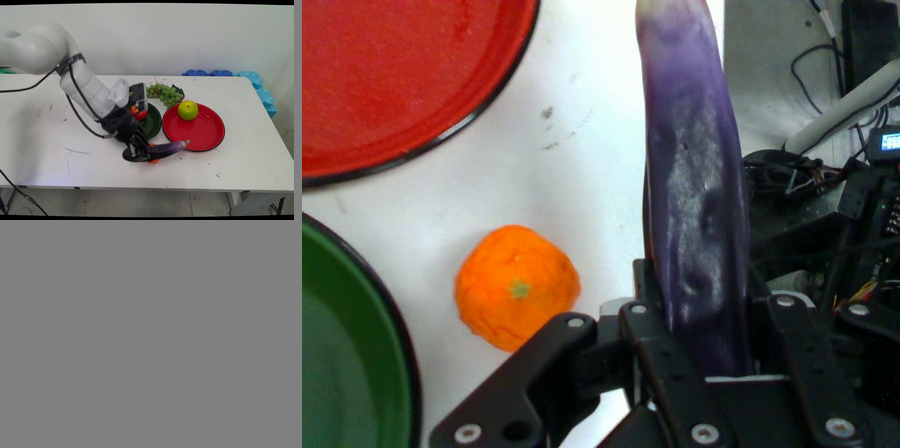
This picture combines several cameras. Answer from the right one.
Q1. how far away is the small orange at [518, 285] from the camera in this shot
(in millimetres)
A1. 254 mm

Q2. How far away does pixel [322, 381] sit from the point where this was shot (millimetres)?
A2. 267 mm

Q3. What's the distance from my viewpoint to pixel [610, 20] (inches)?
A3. 13.5 in

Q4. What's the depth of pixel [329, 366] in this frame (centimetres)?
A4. 26.8 cm

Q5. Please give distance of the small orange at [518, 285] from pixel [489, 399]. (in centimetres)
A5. 14.2 cm

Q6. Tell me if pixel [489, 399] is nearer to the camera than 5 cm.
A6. no

